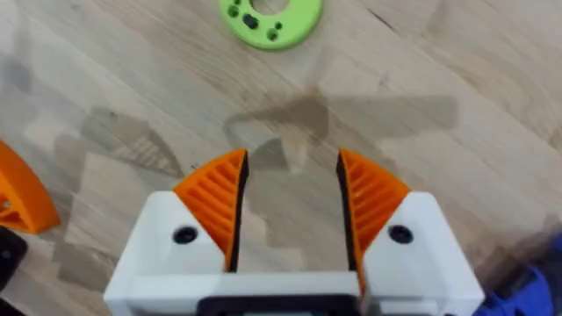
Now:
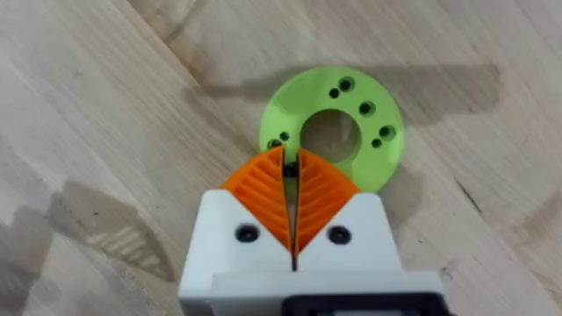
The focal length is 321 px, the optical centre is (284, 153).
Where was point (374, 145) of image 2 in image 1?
out of view
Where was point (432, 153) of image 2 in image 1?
out of view
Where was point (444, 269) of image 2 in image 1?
[382, 83]
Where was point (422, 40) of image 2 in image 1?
out of view
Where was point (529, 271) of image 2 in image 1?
[445, 67]
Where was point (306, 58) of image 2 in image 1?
out of view
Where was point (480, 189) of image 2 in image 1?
[389, 13]
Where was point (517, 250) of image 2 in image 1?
[431, 53]
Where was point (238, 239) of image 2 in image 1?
on the gripper
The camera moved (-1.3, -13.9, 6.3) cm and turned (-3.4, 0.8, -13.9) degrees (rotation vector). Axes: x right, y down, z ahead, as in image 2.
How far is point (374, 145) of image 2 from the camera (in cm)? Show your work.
Same point in image 1: out of view, so can't triangulate
Depth by eye ≈ 19.6 cm
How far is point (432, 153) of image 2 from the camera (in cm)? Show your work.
Same point in image 1: out of view, so can't triangulate
Depth by eye ≈ 21.2 cm
